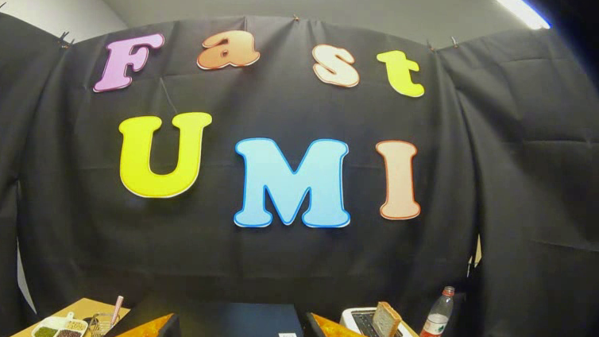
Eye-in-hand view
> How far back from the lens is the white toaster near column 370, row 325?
42.4 cm.
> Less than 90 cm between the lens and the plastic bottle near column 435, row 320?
Yes.
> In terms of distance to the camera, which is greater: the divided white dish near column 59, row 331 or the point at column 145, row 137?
The point at column 145, row 137.
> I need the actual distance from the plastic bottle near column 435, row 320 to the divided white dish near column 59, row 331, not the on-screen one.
98.3 cm.
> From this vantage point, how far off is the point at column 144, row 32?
77.5 cm.
